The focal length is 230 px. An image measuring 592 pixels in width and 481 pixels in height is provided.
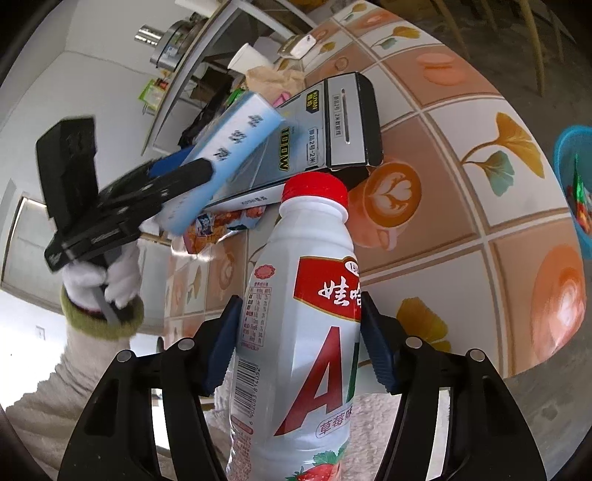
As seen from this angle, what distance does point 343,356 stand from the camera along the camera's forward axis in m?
0.093

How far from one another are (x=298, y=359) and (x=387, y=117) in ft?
0.616

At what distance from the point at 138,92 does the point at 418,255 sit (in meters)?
2.815

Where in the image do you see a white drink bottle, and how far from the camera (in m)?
(307, 281), 0.097 m

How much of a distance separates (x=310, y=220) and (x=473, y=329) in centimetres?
10.4

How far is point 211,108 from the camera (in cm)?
112.7

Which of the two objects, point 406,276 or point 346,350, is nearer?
point 346,350

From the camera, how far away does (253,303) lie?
0.102 m

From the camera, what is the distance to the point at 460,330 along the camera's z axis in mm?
91

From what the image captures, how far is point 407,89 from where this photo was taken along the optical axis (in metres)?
0.152

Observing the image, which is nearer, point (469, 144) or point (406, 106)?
point (469, 144)

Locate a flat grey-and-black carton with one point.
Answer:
(333, 125)

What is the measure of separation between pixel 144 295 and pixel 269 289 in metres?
2.045

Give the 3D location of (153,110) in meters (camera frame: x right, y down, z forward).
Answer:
(-0.924, -0.825, 1.010)

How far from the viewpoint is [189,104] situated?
144.5cm

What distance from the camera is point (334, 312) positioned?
96 millimetres

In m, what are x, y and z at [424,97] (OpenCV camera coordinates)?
(0.100, -0.120, 0.138)

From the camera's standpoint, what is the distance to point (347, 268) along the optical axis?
0.349ft
